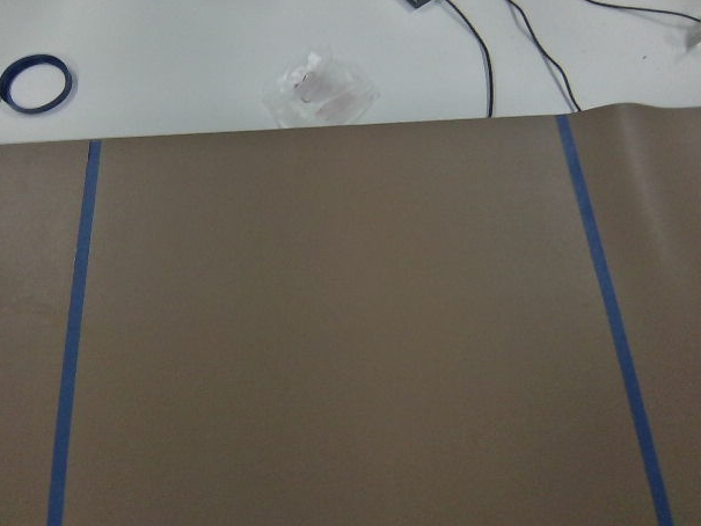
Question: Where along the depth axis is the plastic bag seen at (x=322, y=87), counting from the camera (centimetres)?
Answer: 54.8

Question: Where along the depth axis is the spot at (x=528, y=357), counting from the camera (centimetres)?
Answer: 38.4

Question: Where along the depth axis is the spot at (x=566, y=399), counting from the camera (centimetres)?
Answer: 37.6

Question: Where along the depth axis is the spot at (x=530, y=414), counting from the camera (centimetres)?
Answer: 37.2

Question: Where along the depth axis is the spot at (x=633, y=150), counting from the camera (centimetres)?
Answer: 44.4

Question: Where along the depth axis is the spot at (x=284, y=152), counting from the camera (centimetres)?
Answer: 43.3

